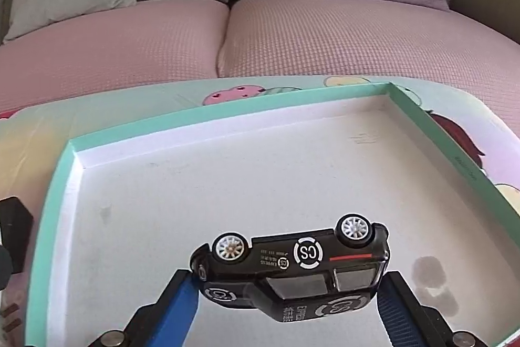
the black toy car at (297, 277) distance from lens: 10.0 centimetres.
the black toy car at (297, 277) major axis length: 6.5 centimetres.
